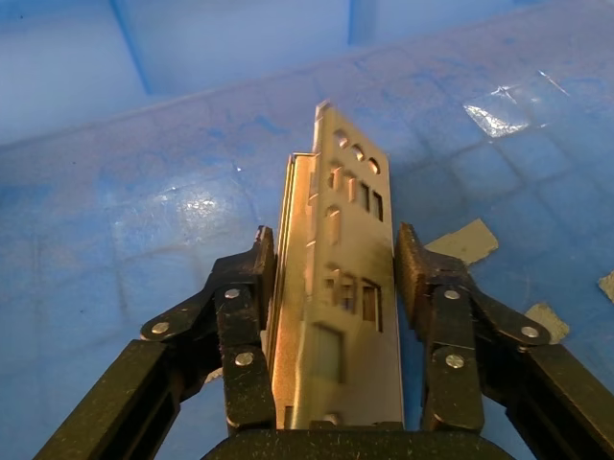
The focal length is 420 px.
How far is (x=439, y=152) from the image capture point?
0.20m

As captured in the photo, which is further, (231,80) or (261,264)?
(231,80)

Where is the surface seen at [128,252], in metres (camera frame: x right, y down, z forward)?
(-0.074, 0.009, 0.175)

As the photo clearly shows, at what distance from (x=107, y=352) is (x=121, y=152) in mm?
100

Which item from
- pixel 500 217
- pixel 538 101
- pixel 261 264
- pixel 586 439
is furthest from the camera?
pixel 538 101

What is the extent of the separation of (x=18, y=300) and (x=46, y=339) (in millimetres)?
23

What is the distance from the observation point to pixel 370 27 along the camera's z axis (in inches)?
9.36

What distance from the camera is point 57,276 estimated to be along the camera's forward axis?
17.0 cm

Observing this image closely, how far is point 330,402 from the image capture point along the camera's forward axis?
119 millimetres

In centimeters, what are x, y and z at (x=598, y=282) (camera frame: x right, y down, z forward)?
(11.6, 2.1, 16.1)

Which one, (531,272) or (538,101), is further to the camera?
(538,101)

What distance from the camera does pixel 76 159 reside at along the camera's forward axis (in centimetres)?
20.4

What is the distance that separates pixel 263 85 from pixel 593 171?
0.17 metres

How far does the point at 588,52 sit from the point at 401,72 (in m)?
0.12

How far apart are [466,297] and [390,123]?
12.1 cm

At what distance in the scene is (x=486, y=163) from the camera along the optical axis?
0.647 ft

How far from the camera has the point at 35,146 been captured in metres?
0.21

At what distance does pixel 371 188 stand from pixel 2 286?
153 millimetres

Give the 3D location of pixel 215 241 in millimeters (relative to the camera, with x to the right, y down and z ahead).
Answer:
(-38, 5, 177)

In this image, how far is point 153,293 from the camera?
0.16 meters

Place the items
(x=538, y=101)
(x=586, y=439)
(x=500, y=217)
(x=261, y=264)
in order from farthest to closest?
1. (x=538, y=101)
2. (x=500, y=217)
3. (x=261, y=264)
4. (x=586, y=439)

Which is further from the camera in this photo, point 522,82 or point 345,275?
point 522,82

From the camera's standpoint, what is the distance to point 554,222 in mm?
178
